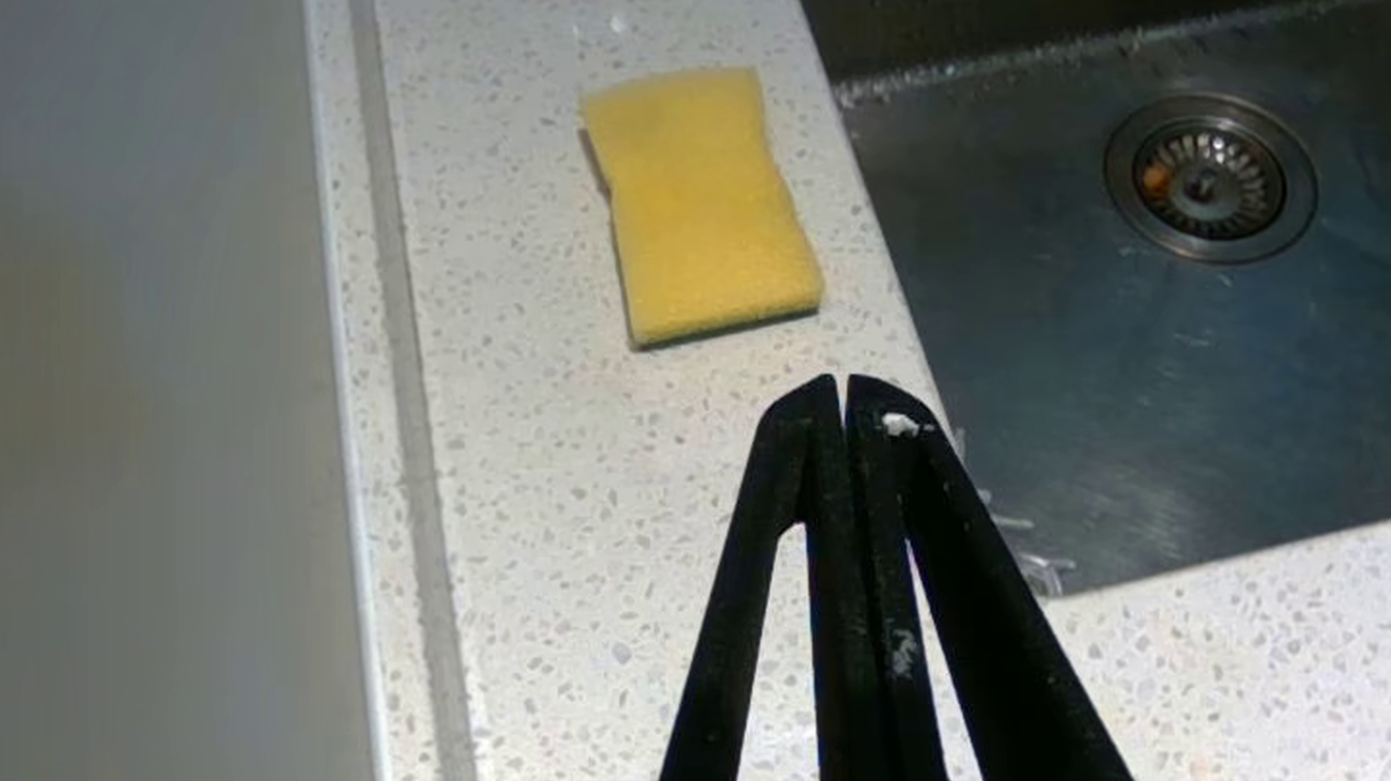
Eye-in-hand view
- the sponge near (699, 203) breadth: 0.06 meters.
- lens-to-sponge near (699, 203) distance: 0.39 meters.
